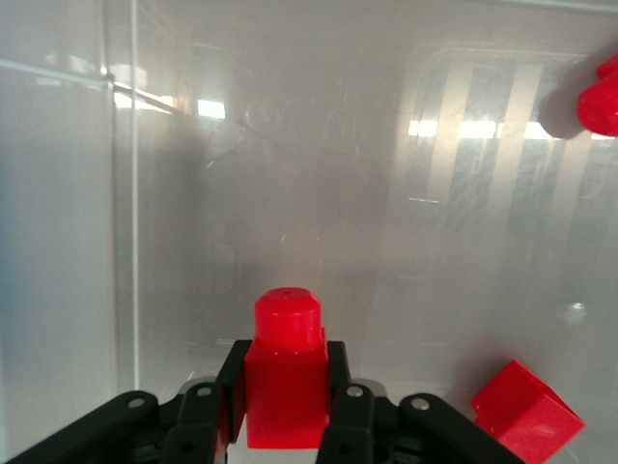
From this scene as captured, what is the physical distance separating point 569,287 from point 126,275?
0.799 ft

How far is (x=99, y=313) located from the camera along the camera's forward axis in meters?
0.212

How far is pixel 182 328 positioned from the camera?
0.698ft

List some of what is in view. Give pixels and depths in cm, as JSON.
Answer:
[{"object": "red block", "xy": [286, 373], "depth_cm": 13.7}]

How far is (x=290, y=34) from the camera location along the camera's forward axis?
17.6cm

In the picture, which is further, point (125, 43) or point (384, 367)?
point (384, 367)

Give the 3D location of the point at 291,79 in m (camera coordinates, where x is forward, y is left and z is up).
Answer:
(0.181, 0.010, 0.076)

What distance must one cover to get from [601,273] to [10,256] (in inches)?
12.78

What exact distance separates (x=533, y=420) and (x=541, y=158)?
0.433 ft

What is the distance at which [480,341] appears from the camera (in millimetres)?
211

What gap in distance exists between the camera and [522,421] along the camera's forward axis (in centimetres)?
18.7

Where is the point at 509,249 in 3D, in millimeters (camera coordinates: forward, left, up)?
(199, -105, -7)

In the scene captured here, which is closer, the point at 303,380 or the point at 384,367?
the point at 303,380

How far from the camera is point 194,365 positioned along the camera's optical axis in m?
0.218

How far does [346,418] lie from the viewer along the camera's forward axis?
10.1 cm

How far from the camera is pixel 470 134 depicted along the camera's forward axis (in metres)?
0.185

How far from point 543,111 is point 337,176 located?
106 millimetres

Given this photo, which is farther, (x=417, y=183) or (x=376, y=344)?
(x=376, y=344)
